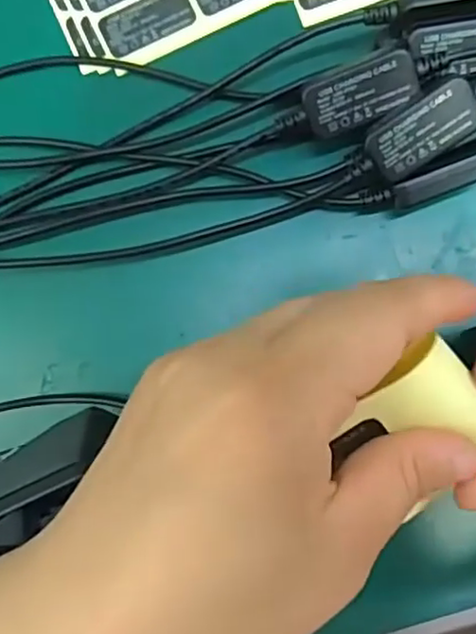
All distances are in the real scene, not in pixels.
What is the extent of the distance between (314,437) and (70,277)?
201mm

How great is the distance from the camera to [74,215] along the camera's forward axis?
0.259 m

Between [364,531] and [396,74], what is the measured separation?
6.40 inches

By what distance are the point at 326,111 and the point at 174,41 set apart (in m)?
0.076

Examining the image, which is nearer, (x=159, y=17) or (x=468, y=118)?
(x=468, y=118)

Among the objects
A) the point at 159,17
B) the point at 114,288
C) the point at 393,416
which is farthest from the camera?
the point at 114,288

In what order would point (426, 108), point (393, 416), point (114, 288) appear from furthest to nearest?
point (114, 288)
point (426, 108)
point (393, 416)

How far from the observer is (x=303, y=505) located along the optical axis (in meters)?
0.125

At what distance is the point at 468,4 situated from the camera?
22.6cm

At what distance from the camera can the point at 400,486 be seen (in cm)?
14.9

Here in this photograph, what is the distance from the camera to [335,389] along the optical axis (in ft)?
0.408

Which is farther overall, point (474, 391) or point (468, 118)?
point (468, 118)

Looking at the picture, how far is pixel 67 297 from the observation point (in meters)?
0.303

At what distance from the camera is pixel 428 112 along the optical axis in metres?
0.219

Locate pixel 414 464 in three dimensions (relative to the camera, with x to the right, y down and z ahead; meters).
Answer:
(0.044, 0.037, 0.152)

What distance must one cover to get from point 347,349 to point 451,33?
0.159 metres

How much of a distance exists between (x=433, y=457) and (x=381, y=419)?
0.016 metres

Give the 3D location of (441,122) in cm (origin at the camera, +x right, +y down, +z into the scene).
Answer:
(7.4, -7.0, 22.1)

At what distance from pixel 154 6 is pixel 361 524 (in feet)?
0.733

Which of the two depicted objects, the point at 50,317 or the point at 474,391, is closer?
the point at 474,391

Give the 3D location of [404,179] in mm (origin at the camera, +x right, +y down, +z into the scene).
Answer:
(63, -52, 232)

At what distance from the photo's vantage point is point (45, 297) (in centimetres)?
29.8

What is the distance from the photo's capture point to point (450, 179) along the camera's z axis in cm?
23.0
